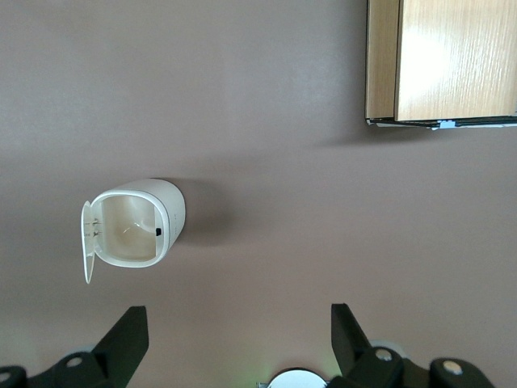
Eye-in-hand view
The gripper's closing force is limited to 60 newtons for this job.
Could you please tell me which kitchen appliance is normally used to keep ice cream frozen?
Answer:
A freezer
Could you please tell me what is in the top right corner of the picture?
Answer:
It is a piece of furniture with a light wood finish, like a cabinet.
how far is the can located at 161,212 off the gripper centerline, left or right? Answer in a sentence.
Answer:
Laterally, the can located at 161,212 lies away from the gripper tips by 0.150 m to the left.
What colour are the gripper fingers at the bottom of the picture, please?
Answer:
Black
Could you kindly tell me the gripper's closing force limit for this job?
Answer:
60 newtons
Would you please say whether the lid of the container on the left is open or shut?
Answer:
It is open
